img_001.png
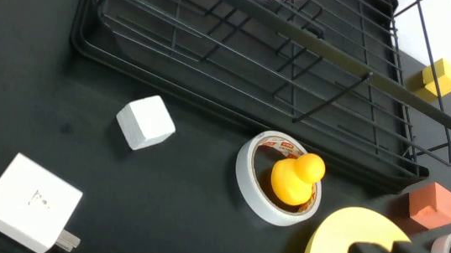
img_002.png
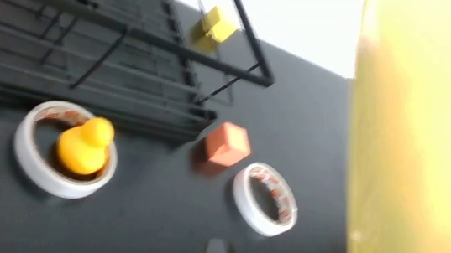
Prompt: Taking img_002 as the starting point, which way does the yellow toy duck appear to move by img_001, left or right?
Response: Right.

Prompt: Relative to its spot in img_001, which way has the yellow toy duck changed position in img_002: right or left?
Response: Left.

